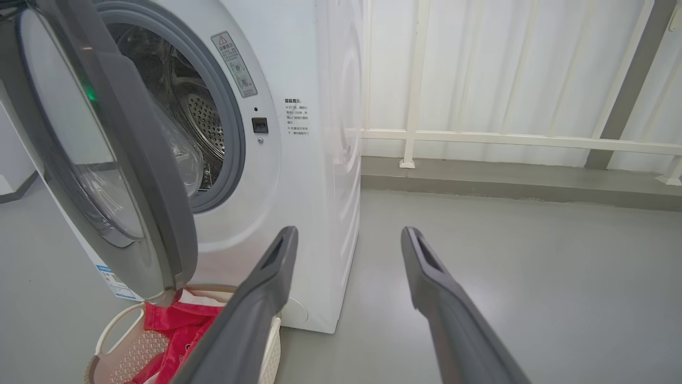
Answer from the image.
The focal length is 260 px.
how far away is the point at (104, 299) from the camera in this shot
About 675mm from the camera.
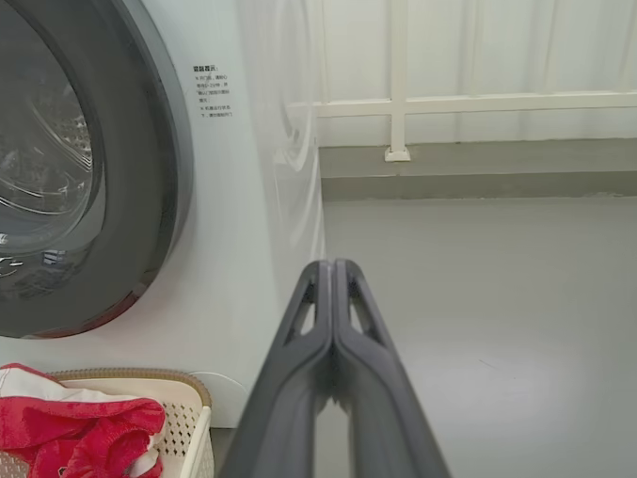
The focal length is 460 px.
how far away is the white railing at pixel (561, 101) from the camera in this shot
About 1147mm from the camera.
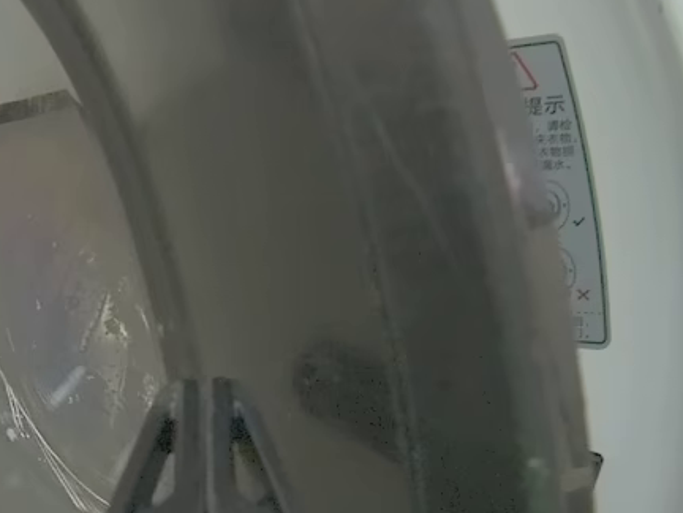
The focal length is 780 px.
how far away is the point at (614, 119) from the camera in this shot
About 203mm from the camera.
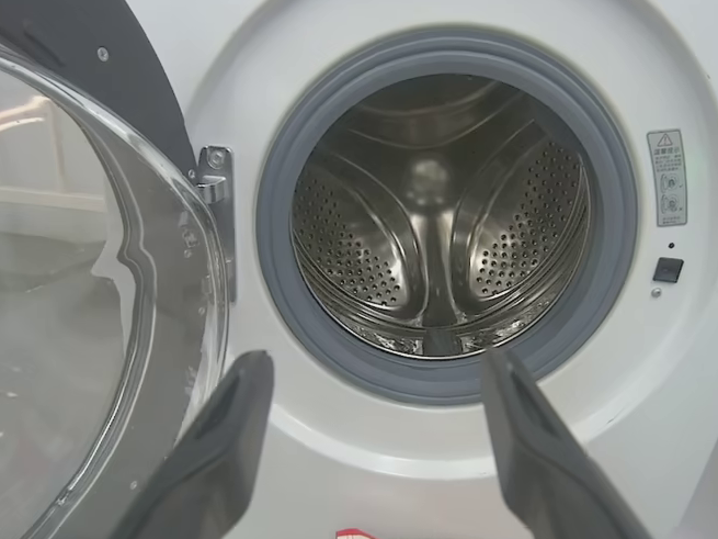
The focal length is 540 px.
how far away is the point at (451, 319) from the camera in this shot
About 529mm from the camera.
